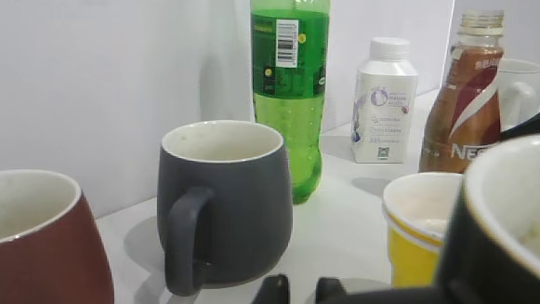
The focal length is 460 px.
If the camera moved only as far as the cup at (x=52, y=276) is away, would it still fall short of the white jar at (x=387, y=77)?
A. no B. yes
B

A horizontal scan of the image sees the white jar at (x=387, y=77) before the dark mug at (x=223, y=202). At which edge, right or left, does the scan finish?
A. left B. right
A

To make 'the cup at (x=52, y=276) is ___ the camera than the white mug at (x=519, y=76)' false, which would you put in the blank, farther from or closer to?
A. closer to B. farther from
B

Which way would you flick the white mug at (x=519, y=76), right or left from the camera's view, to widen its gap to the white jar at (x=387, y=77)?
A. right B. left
A

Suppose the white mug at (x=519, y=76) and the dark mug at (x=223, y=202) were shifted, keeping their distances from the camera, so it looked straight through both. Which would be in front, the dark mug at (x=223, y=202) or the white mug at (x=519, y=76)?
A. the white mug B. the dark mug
B

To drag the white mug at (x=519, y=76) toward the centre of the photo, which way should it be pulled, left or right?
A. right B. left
B

